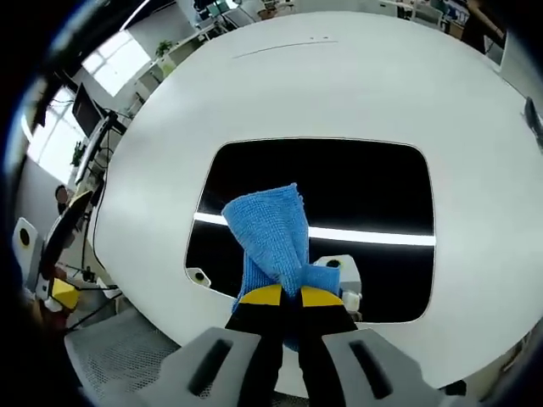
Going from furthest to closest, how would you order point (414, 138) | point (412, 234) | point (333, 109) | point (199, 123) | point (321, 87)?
1. point (199, 123)
2. point (321, 87)
3. point (333, 109)
4. point (414, 138)
5. point (412, 234)

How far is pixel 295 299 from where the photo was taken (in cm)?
9.6

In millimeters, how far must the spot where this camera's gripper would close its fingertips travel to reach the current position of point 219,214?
98

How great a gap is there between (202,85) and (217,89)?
0.091 m

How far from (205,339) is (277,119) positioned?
0.721ft

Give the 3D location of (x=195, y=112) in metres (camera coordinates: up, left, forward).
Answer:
(0.177, 0.159, 0.272)

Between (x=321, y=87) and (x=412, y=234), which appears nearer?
(x=412, y=234)

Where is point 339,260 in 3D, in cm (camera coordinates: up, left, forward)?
(-4.1, -4.4, 12.6)

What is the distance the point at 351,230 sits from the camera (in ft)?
0.432

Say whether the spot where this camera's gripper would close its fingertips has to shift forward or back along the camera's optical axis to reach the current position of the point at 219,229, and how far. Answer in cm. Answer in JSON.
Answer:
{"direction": "forward", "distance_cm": 3.8}

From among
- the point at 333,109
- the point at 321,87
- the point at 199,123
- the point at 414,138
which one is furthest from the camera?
the point at 199,123

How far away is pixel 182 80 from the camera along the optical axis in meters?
0.405

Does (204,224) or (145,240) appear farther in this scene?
(145,240)

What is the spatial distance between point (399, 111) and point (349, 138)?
89 mm

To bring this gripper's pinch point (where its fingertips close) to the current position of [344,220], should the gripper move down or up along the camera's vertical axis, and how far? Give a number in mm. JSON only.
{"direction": "up", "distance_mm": 44}

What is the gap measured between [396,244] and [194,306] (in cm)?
20.0

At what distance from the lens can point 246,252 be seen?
0.117m

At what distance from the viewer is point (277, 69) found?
251mm

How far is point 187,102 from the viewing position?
0.309 m

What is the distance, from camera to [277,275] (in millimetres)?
101

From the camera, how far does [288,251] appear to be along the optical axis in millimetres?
106

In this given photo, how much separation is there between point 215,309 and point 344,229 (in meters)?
0.140

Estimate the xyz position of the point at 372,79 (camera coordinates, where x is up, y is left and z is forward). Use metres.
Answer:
(0.189, -0.135, 0.189)

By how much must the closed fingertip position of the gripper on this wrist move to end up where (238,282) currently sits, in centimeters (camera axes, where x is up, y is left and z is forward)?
(-1.1, 4.8, 1.6)

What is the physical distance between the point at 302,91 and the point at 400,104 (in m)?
0.134

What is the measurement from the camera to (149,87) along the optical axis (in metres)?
2.519

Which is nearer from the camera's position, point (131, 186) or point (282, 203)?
point (282, 203)
